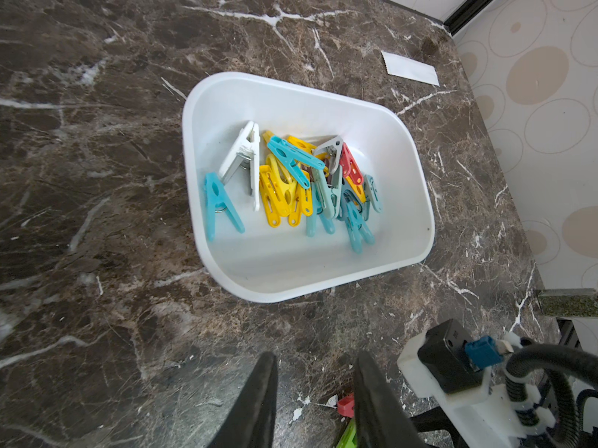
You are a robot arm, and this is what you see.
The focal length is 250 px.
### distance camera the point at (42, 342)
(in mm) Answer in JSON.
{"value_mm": 164}

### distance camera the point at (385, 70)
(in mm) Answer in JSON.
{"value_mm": 406}

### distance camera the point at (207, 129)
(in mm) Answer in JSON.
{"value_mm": 223}

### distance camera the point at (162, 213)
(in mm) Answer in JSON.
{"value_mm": 209}

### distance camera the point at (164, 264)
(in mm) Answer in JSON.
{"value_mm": 202}

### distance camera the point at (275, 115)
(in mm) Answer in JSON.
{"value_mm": 242}

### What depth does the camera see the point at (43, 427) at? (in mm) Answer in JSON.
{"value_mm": 156}

